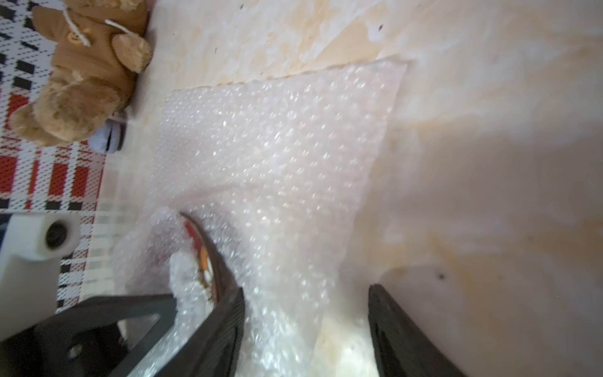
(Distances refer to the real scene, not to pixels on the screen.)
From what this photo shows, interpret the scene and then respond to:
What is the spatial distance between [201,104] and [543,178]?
259mm

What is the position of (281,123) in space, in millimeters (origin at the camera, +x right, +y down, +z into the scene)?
(-14, -41, 148)

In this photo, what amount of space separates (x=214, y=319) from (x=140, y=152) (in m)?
0.37

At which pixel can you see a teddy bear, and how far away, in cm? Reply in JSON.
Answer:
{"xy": [85, 74], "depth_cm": 34.7}

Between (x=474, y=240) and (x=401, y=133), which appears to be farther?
(x=401, y=133)

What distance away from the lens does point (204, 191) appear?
0.20 m

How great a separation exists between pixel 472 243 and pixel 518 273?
0.01m

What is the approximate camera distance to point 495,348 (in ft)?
0.24

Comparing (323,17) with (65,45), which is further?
(65,45)

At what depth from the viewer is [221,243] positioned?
17.4 centimetres

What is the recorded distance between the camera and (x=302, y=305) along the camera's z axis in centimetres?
12.1

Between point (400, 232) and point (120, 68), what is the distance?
19.43 inches

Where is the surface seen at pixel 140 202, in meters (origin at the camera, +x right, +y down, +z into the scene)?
(-0.238, 0.023, 0.311)

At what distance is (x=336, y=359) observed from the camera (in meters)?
0.10

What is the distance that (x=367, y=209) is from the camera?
0.345 feet

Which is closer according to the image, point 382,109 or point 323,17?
point 382,109

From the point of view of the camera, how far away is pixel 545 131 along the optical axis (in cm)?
7.2

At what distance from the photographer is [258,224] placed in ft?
0.49
